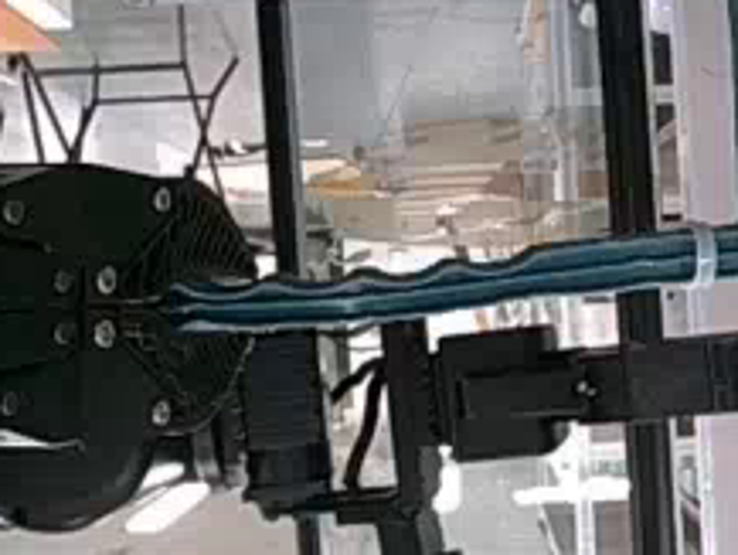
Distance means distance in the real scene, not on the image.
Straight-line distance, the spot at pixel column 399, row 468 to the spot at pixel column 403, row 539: 3 centimetres.
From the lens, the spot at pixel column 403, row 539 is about 33 centimetres away.
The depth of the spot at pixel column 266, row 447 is 35 centimetres.
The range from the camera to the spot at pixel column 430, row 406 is 32 centimetres.
